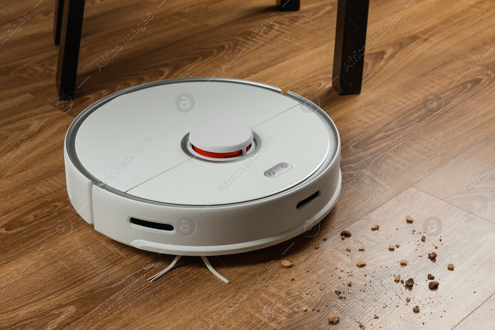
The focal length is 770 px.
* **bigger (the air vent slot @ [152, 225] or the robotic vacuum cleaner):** robotic vacuum cleaner
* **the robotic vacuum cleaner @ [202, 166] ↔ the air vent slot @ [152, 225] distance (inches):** 4
